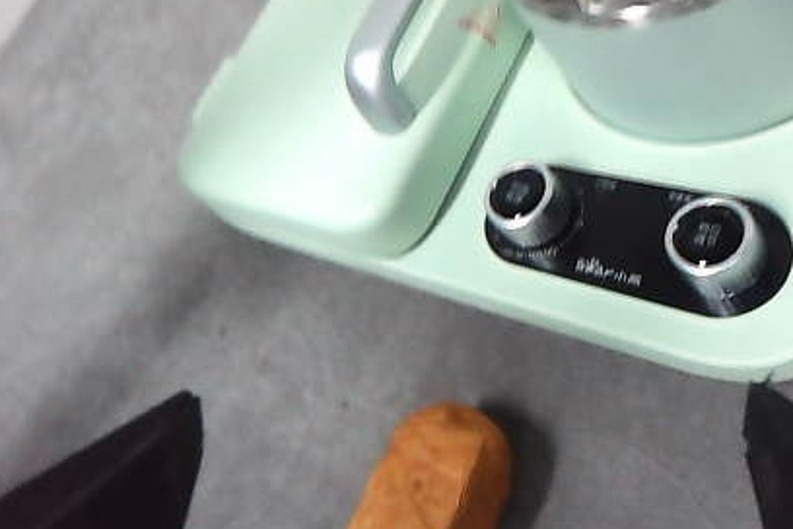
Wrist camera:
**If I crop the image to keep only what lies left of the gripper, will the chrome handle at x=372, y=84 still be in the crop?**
yes

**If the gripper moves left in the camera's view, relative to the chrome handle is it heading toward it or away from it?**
toward it

